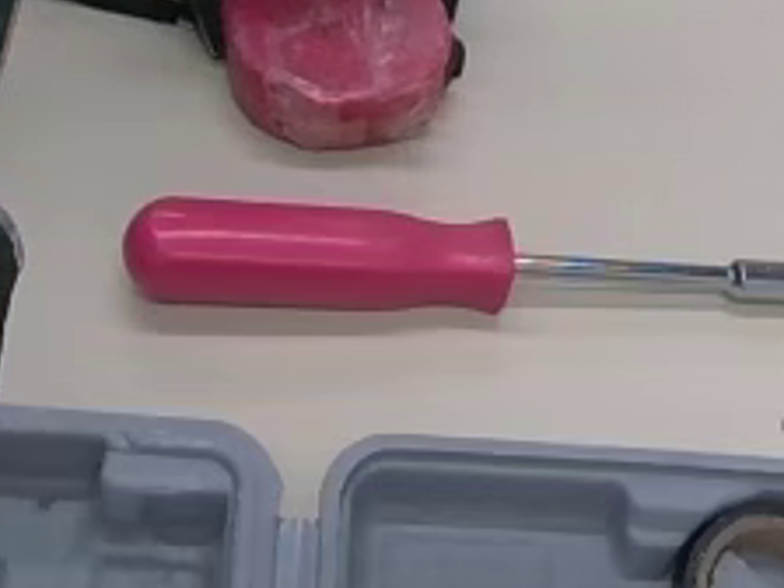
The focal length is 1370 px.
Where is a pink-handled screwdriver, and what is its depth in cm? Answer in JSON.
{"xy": [190, 250], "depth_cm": 29.7}
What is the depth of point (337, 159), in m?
0.340
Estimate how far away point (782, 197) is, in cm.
34.5
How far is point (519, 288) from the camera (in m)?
0.320
